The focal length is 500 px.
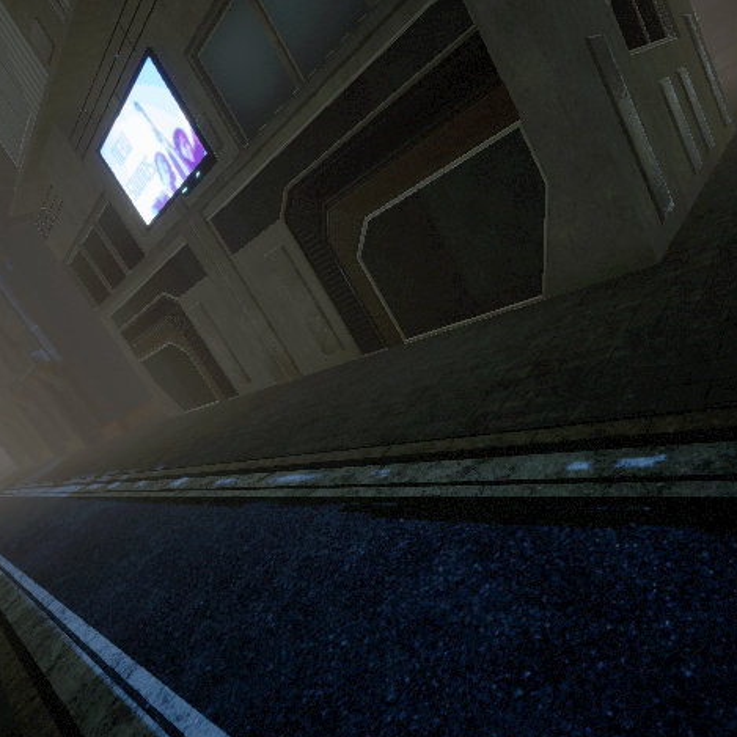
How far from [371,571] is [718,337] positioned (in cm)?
443

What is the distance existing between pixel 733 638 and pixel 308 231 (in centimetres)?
1217

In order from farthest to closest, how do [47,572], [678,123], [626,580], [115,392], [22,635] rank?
[115,392] > [47,572] > [678,123] > [22,635] > [626,580]

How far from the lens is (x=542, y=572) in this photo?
150 inches

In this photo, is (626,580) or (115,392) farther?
(115,392)

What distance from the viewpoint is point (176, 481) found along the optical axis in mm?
13051

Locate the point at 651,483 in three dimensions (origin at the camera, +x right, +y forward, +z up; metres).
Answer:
(2.29, 4.01, -0.92)

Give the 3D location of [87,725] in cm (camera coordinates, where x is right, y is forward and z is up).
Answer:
(-286, 541, -363)

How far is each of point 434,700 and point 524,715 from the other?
65cm

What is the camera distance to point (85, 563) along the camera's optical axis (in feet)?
35.1

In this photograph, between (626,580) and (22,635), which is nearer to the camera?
(626,580)

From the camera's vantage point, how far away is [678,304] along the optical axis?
21.4 feet

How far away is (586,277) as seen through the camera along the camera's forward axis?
9.20 m

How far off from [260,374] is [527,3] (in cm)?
1397

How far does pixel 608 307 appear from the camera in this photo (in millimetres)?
7755

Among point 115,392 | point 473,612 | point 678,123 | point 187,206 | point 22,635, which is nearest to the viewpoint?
point 473,612

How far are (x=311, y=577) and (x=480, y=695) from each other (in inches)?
105

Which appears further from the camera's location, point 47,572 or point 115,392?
point 115,392

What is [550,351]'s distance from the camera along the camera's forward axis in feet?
24.4

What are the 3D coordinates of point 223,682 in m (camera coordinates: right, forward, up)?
(-1.30, 4.75, -2.85)

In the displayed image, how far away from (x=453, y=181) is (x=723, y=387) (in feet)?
22.5

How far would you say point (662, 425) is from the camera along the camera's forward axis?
4538 mm

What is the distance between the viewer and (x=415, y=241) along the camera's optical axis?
442 inches
